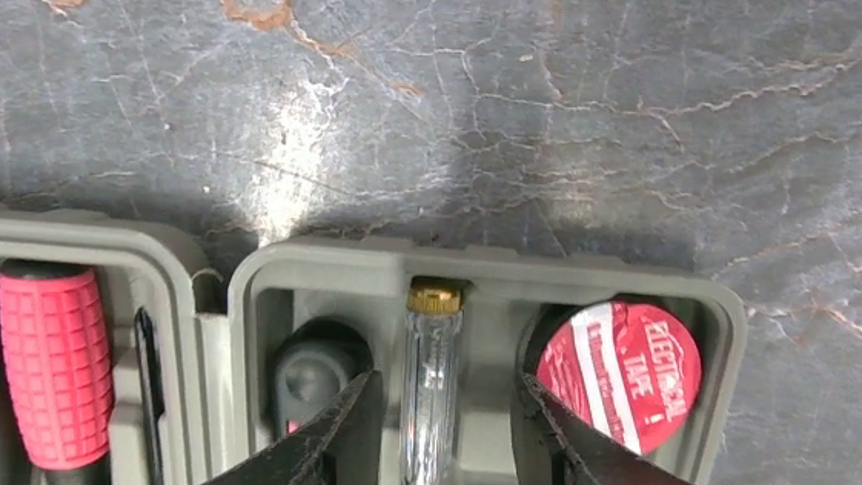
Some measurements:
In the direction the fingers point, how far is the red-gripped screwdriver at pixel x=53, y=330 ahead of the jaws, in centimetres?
1.0 cm
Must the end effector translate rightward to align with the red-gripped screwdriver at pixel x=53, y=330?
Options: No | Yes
No
